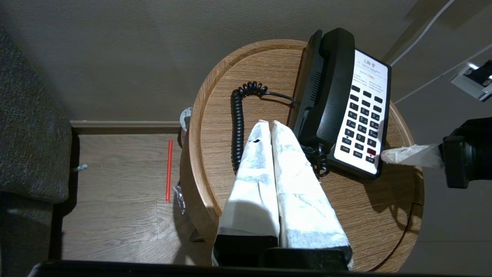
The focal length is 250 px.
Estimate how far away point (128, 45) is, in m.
0.518
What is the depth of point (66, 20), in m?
0.440
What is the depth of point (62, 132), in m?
0.646
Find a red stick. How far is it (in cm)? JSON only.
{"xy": [170, 147], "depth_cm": 93.6}
